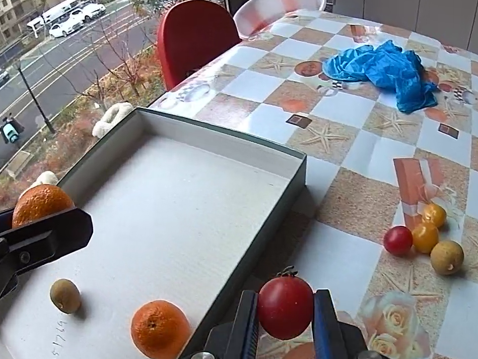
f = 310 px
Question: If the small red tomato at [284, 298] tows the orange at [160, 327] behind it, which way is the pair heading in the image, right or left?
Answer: Right.

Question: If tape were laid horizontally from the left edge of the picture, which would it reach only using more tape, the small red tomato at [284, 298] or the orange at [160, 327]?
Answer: The small red tomato.

